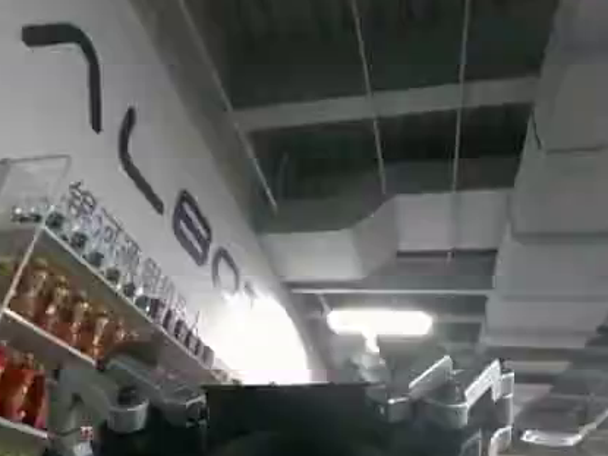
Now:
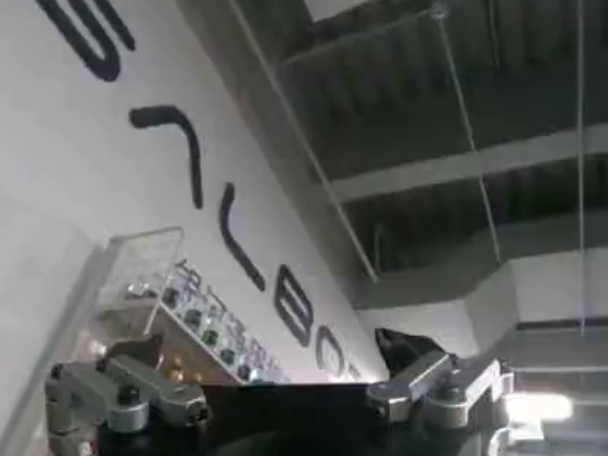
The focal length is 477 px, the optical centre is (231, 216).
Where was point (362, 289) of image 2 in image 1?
[262, 215]
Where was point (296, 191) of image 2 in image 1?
[201, 119]
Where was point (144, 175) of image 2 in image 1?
[33, 83]
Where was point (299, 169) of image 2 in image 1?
[205, 96]
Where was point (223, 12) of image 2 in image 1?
out of view
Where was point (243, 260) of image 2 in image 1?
[142, 184]
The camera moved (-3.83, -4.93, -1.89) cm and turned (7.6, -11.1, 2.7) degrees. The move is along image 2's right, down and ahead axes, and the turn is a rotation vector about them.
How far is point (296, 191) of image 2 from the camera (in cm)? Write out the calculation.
In image 1: (201, 119)
Lens distortion: small
With the camera's turn undone = (201, 119) rotated by (-7.6, 11.1, -2.7) degrees = (291, 183)
Parallax in y = 183 - 191 = -8 px, too small to triangulate
Depth by eye ~ 284.5 cm
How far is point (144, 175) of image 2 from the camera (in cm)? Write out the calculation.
In image 1: (33, 83)
Lens distortion: small
With the camera's turn undone = (33, 83) rotated by (-7.6, 11.1, -2.7) degrees = (134, 161)
Parallax in y = 161 - 175 = -14 px
Pixels from centre = 161 - 216 = -55 px
Depth = (focal length * move down - pixels from centre * move ahead) / parallax = (477 * (-4.93) - (-55) * (-1.89)) / (-14) = (-2351.61 - 103.95) / (-14) = -2455.56 / (-14) = 175.4 cm
